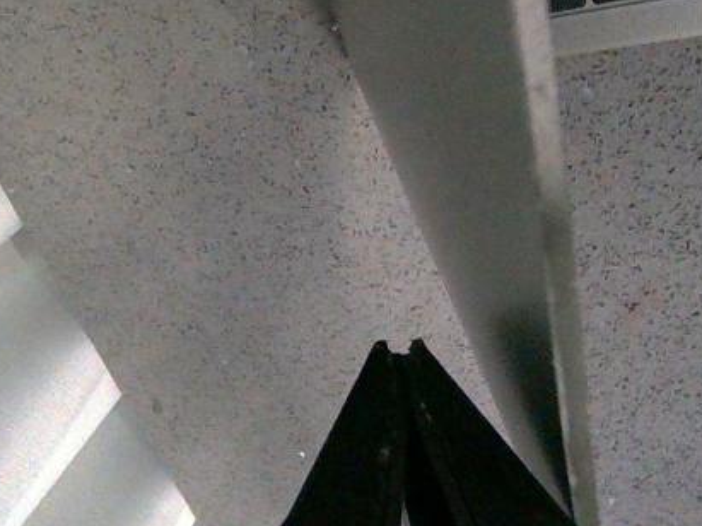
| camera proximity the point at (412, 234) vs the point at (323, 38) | The point at (323, 38). |
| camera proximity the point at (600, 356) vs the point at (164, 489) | The point at (600, 356). |
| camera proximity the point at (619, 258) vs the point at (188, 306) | The point at (619, 258). |
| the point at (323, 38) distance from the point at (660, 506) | 278 mm. |
